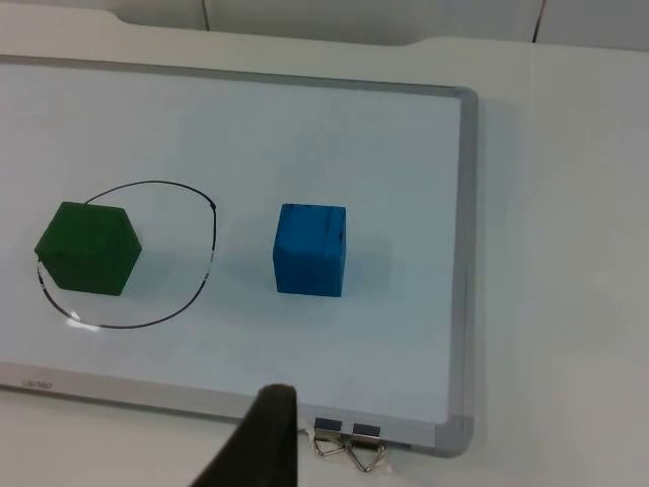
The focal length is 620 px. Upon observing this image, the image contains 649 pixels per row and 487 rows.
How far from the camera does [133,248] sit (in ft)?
1.586

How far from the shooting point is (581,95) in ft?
2.066

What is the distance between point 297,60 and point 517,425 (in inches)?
18.14

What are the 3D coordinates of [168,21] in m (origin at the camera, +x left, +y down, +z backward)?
(0.191, -0.296, -0.771)

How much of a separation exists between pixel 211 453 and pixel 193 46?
490 mm

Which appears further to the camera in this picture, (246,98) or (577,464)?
(246,98)

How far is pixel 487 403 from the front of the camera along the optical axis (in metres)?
0.413

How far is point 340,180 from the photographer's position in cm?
55.2

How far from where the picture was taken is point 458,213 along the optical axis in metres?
0.521

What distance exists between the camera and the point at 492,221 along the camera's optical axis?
520 mm

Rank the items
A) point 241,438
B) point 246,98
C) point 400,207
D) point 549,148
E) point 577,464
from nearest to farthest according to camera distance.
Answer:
point 241,438 → point 577,464 → point 400,207 → point 549,148 → point 246,98

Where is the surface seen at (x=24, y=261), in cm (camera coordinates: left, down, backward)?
(23.9, 0.1, -49.9)

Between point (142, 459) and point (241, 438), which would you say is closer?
point (241, 438)

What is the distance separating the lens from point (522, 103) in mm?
624

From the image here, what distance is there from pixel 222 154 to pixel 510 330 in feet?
0.994

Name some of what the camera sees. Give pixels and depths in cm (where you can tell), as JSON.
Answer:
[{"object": "binder clip", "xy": [347, 439], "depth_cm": 39.4}, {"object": "ring", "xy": [214, 233]}]

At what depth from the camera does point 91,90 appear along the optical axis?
650 millimetres

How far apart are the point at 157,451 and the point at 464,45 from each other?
0.540m
